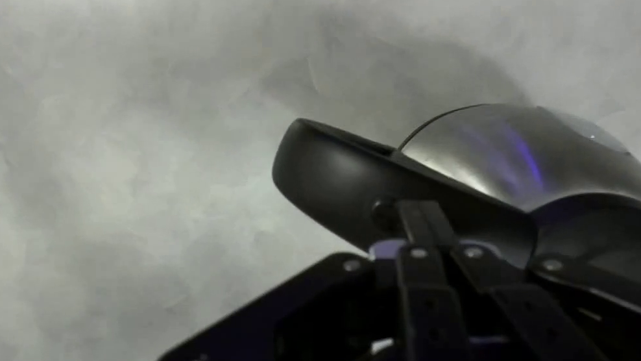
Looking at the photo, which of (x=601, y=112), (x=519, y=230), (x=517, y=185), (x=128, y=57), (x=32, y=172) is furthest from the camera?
(x=32, y=172)

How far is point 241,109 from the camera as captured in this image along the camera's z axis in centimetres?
42.7

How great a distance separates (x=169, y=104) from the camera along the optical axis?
17.20 inches

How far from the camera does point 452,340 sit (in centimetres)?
8.6

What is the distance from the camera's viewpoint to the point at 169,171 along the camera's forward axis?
44.5 centimetres

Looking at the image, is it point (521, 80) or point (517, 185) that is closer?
point (517, 185)

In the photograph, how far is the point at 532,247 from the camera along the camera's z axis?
6.83 inches

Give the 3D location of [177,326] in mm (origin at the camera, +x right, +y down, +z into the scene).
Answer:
(-138, 141, 465)

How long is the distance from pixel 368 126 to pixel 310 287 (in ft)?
1.032

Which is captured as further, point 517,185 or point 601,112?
point 601,112

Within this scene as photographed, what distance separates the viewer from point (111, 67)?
441 millimetres

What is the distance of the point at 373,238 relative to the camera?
18.7 centimetres

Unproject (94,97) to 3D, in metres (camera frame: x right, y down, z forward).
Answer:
(-0.209, -0.077, 0.447)

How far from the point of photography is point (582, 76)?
15.23 inches

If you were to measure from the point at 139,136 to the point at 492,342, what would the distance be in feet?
1.346

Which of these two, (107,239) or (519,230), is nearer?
(519,230)

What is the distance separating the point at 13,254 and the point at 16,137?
0.116 metres

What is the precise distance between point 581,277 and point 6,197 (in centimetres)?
51.7

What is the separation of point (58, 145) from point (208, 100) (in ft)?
0.509

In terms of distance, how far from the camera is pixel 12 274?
0.486m

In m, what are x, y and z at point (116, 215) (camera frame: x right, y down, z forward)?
(-0.194, 0.034, 0.459)

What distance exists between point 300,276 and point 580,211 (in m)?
0.118

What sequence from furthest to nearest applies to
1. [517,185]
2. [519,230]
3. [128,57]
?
[128,57] > [517,185] > [519,230]
